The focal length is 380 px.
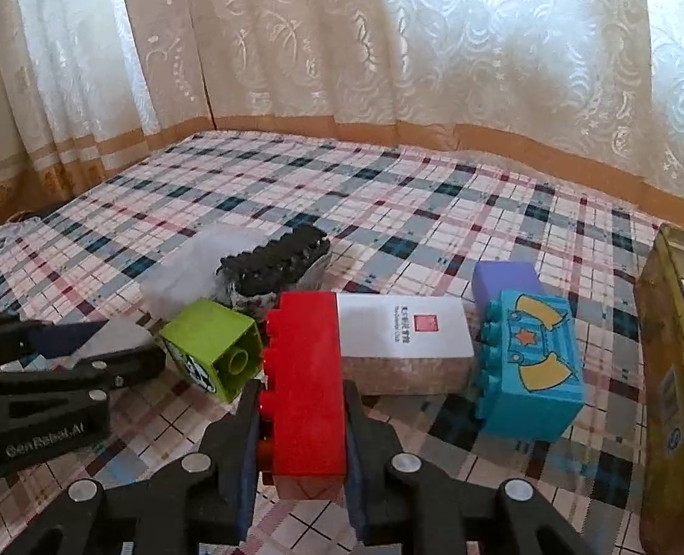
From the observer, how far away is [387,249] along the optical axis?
10.25 inches

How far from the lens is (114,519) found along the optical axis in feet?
0.179

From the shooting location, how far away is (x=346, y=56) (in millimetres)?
375

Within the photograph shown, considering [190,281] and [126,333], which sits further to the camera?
[190,281]

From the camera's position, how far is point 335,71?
397mm

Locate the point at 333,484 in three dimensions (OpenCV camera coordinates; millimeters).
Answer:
(-1, 54, 88)

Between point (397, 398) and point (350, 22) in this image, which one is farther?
point (350, 22)

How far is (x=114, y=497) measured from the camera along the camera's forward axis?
2.38 inches

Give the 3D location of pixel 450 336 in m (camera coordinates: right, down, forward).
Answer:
(0.049, 0.025, 0.161)

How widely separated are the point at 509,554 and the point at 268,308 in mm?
148

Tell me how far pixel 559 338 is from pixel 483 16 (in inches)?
13.05

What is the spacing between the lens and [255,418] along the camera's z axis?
0.310ft

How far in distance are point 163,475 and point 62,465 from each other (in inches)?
5.03

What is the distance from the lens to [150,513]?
5.4 centimetres

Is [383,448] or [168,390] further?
[168,390]

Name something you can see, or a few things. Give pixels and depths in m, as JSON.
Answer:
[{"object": "orange star", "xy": [526, 338], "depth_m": 0.150}, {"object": "long red studded plastic brick", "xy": [305, 399], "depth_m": 0.099}]

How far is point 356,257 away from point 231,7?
0.402 metres

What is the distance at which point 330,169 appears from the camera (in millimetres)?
383
